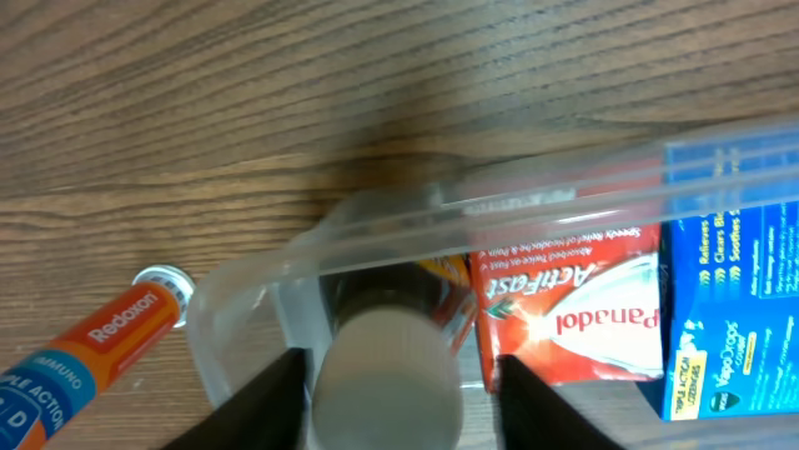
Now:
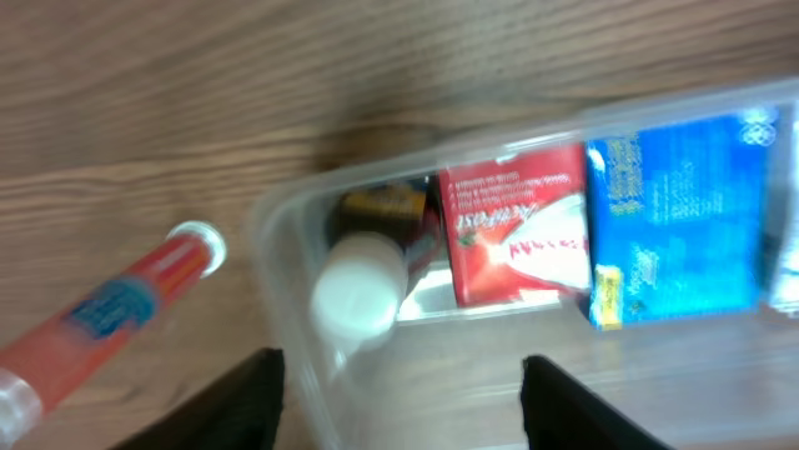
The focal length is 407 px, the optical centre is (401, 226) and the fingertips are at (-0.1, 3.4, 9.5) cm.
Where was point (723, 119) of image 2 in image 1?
out of view
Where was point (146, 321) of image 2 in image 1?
[67, 420]
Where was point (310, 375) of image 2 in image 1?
out of view
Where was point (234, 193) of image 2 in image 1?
[210, 232]
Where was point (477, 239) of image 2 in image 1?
[514, 309]
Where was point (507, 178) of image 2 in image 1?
[557, 234]
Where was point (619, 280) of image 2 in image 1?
[705, 367]
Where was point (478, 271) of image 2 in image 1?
[514, 349]
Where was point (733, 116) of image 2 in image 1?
out of view
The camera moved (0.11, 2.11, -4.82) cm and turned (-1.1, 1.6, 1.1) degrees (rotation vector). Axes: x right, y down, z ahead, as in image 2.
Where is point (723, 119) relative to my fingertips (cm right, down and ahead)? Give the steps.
Same point in image 1: out of view, so can't triangulate
Estimated depth ≈ 18.0 cm
Right of the camera ≈ 14.5 cm
Down from the camera ≈ -4.8 cm
From the fingertips = (right, down, depth) − fingertips = (14.5, -4.8, 18.0) − (-0.1, 3.4, 9.5) = (14.6, -8.2, 8.5) cm
Between the fingers? no
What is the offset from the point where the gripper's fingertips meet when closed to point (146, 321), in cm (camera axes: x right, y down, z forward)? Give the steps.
Same point in image 1: (67, 420)
Lens distortion: small
Without the rotation = (67, 420) rotated by (1.1, -1.6, -1.1) degrees = (55, 421)
Parallax in y = 421 − 321 = 100 px
Pixels from centre = 421 − 226 = 195 px
Depth = (focal length × move down − pixels from centre × move ahead) ÷ parallax = (407 × 2.11 − 195 × (-4.82)) ÷ 100 = (858.77 − (-939.9)) ÷ 100 = 1798.67 ÷ 100 = 18.0 cm
Right of the camera ≈ -11.4 cm
Down from the camera ≈ 4.3 cm
From the fingertips = (right, down, depth) − fingertips = (-11.4, 4.3, 18.0) − (-0.1, 3.4, 9.5) = (-11.3, 0.9, 8.5) cm
Between the fingers? no
